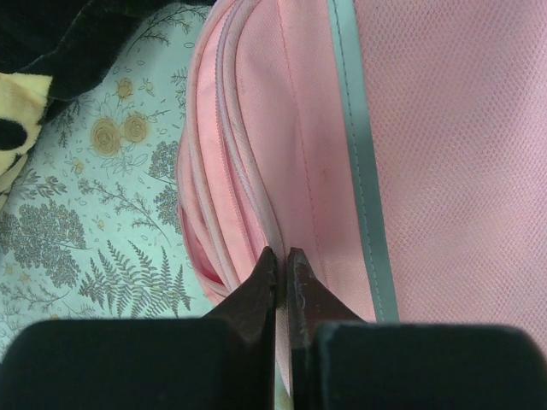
The straight-line distance between the spot at pixel x=408, y=236 and the student bag at pixel x=450, y=154 is 4.2 cm.
The camera sees the spot at pixel x=347, y=79 at a depth of 15.4 cm.
The spot at pixel x=155, y=286 lies at roughly 39.2 cm from the camera.
The student bag at pixel x=450, y=154 appears at a camera distance of 16.2 cm.
Looking through the camera, the spot at pixel x=6, y=242 is about 47.3 cm away.
The spot at pixel x=268, y=292 lies at a distance from the spot at pixel x=446, y=114 of about 11.6 cm.
